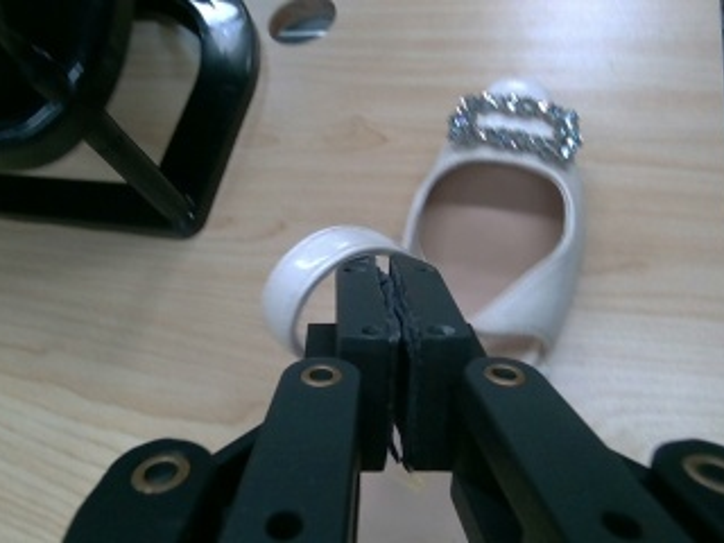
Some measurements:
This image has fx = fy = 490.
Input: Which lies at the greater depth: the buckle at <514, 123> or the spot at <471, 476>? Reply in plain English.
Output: Of the two, the buckle at <514, 123> and the spot at <471, 476>, the farther is the buckle at <514, 123>.
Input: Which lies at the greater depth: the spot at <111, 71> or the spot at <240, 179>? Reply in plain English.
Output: Of the two, the spot at <111, 71> and the spot at <240, 179>, the farther is the spot at <240, 179>.
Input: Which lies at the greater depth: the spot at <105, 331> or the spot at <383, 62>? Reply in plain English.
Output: Of the two, the spot at <105, 331> and the spot at <383, 62>, the farther is the spot at <383, 62>.
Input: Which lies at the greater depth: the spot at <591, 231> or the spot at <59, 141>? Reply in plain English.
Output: Of the two, the spot at <591, 231> and the spot at <59, 141>, the farther is the spot at <591, 231>.
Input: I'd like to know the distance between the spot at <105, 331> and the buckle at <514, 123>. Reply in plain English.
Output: In the real scene, the spot at <105, 331> and the buckle at <514, 123> are separated by 239 mm, point to point.
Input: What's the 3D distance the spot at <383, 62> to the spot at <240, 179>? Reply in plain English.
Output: The direct distance between the spot at <383, 62> and the spot at <240, 179> works out to 117 mm.
